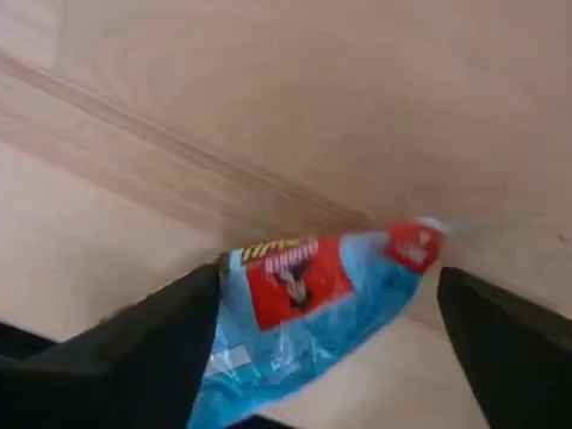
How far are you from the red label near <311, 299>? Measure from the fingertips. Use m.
0.016
